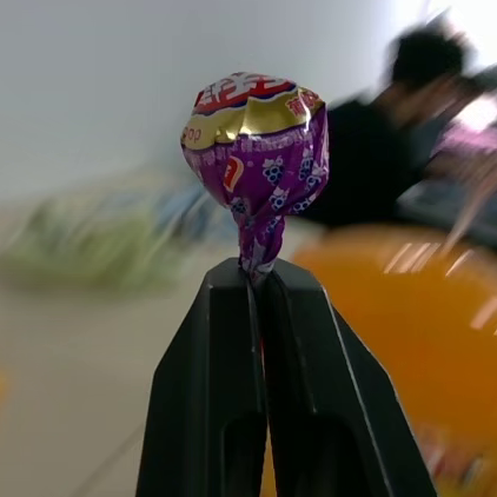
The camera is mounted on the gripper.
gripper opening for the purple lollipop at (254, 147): 2.4 centimeters.
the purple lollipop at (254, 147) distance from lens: 8.1 centimeters.
